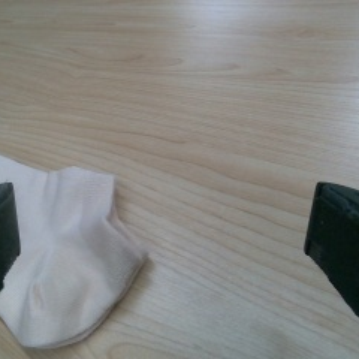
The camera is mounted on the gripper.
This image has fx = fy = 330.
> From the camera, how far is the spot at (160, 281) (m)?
0.156 m
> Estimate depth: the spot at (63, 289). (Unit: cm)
14.1 cm
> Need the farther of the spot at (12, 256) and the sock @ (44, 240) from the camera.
The sock @ (44, 240)
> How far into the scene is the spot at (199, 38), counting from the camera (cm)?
31.2 cm
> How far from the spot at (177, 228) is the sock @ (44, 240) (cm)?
7.1 cm
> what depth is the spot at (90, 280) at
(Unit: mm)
147 mm
